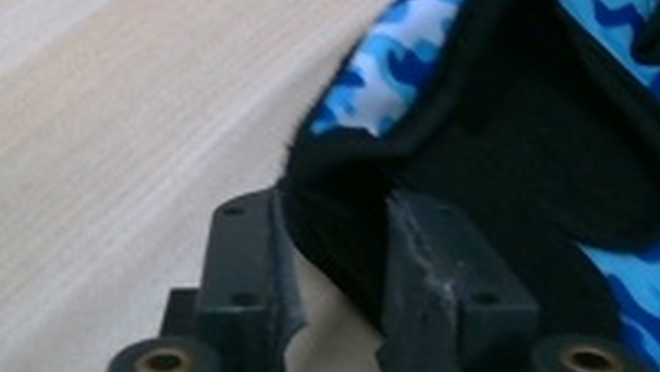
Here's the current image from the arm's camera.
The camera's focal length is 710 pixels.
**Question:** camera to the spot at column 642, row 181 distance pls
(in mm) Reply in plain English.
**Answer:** It's 119 millimetres away.

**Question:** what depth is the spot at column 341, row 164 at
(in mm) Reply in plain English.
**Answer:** The camera is 94 millimetres from the spot at column 341, row 164.

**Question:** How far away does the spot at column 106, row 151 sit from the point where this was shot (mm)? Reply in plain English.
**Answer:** Approximately 150 millimetres.

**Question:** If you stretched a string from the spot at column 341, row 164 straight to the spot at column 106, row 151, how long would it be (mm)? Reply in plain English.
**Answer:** Approximately 74 millimetres.

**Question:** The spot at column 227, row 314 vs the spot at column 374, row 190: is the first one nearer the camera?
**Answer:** yes

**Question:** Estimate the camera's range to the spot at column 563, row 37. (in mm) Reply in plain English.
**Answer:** About 120 millimetres.

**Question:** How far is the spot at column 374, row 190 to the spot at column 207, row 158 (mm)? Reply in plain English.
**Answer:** 63 millimetres

